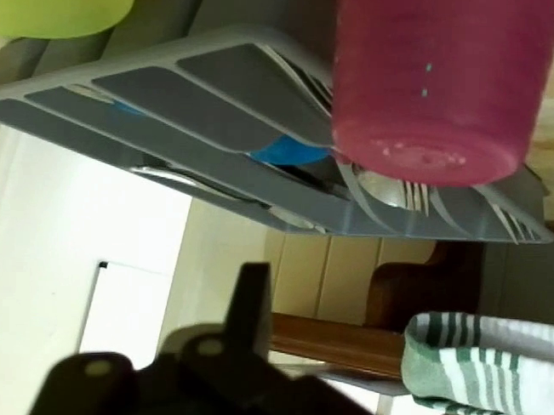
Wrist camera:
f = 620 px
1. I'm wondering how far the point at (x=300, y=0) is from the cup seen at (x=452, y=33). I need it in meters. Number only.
0.094
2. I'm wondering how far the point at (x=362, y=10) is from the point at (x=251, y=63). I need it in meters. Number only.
0.119
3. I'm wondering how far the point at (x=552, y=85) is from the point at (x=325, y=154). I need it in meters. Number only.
0.178
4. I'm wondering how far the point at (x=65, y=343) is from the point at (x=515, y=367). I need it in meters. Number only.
1.601
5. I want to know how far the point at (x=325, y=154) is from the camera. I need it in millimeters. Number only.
440
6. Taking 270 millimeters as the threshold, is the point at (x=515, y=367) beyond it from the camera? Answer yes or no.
yes
